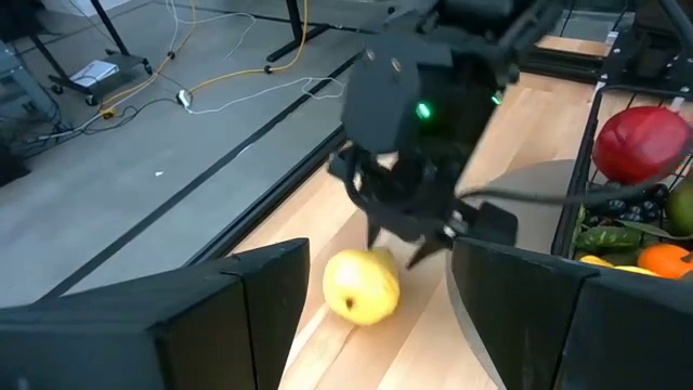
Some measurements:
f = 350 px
Prompt: Would you say the surface at (661,336) sits under 99 millimetres away from the camera? (Y/N)
Response: Y

Prompt: the surface at (509,306) further than 130 millimetres from cam
(Y/N)
Response: N

Prompt: What's the z-distance of the surface at (382,324) from the camera? Roughly is fine.
Response: About 385 millimetres

